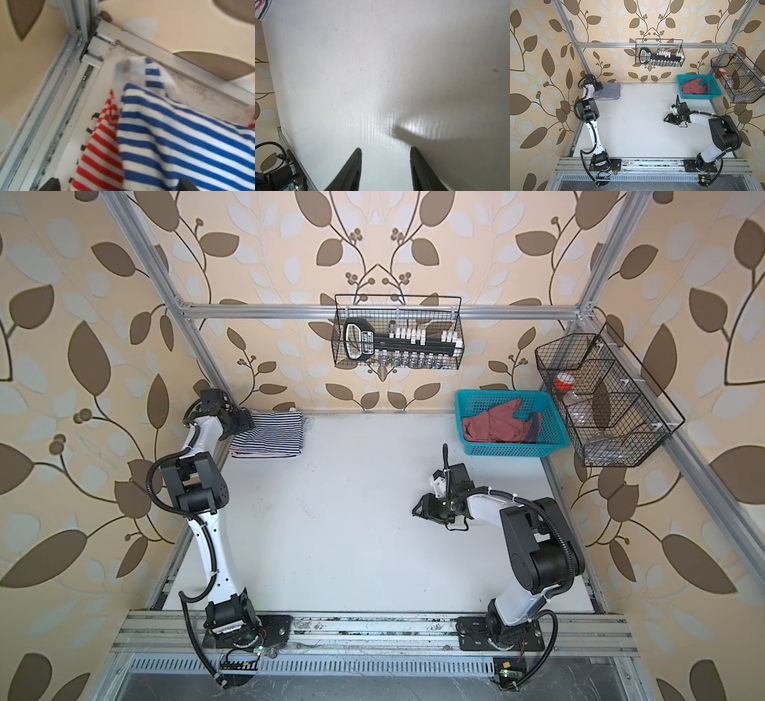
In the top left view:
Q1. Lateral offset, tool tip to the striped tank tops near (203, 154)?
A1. Roughly 2.5in right.

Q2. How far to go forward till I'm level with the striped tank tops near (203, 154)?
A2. 0.7in in the pointing direction.

